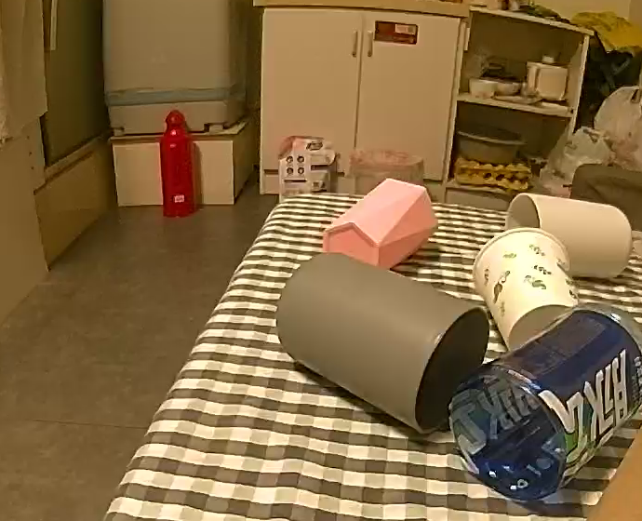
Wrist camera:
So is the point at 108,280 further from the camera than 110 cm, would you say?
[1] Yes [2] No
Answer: 1
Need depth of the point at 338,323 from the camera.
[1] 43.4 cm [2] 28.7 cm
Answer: 2
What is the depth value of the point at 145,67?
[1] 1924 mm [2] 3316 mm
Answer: 1
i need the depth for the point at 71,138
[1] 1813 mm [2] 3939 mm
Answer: 1
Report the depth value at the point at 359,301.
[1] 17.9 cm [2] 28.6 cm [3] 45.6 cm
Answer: 2
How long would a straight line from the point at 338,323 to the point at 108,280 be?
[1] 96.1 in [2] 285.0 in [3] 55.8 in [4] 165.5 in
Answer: 3
